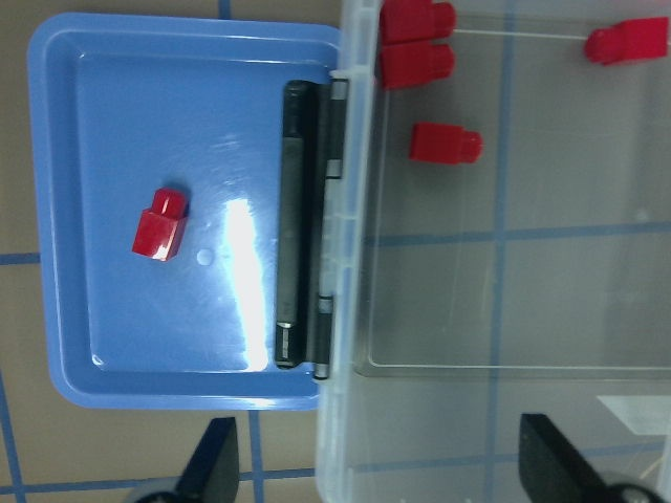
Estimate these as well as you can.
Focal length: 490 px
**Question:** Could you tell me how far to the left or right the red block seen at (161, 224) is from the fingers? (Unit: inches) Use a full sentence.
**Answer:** The left-right offset of the red block seen at (161, 224) with respect to the end effector is 6.4in to the left.

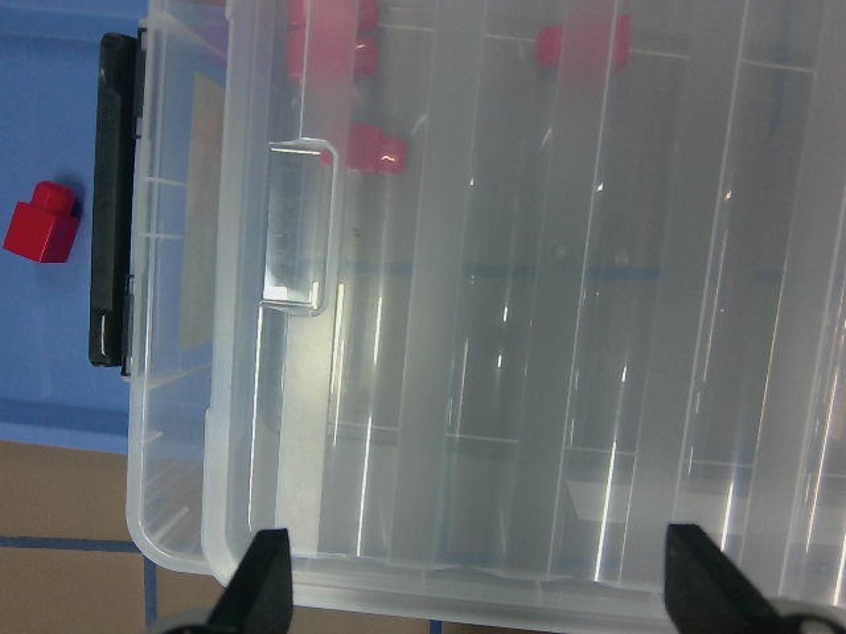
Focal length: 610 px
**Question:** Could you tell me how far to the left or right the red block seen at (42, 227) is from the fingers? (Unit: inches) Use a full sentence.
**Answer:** The left-right offset of the red block seen at (42, 227) with respect to the end effector is 11.6in to the left.

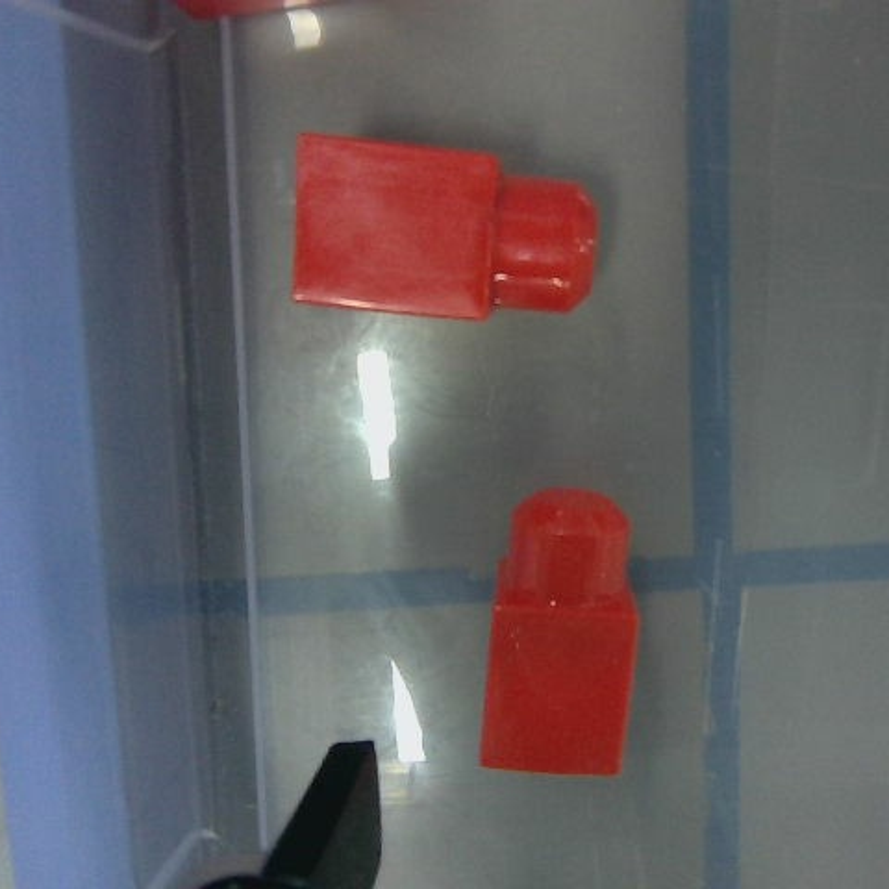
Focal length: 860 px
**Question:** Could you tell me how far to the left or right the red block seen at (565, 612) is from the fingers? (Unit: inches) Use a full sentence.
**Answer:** The left-right offset of the red block seen at (565, 612) with respect to the end effector is 0.5in to the left.

